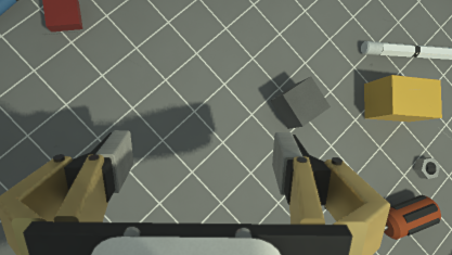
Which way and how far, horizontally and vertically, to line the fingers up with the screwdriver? 15.2 cm right / 7.8 cm down.
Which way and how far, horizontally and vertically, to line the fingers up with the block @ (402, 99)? 14.4 cm right / 0.4 cm up.
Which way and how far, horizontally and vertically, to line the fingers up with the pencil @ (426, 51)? 18.5 cm right / 3.0 cm up.
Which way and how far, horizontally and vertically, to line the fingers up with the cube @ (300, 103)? 6.6 cm right / 0.4 cm up.
